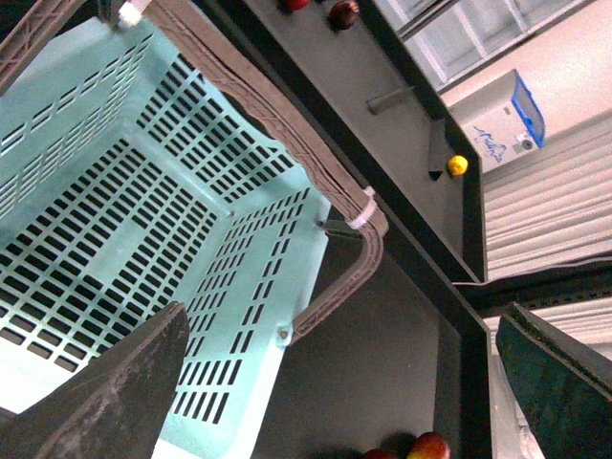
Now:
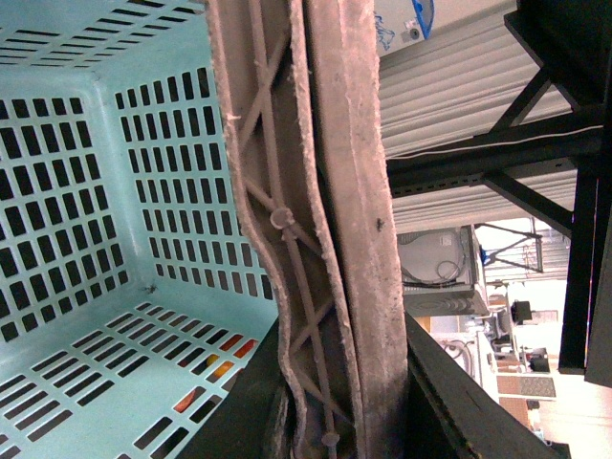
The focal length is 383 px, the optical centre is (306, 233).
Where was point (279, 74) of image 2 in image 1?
moved
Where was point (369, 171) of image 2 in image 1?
moved
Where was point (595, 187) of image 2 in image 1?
out of view
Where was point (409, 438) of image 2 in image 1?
on the gripper
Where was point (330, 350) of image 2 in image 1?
moved
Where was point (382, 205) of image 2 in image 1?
moved
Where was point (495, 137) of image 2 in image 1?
out of view
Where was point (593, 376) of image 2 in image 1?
out of view
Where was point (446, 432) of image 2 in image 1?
on the gripper
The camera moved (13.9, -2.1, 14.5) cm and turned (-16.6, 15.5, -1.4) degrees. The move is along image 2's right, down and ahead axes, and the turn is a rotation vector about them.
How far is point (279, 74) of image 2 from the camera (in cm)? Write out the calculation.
Match in image 1: it moved, so can't triangulate
Depth ≈ 7.5 cm
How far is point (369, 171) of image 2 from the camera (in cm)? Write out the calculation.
Match in image 1: it moved, so can't triangulate
Depth ≈ 7.4 cm
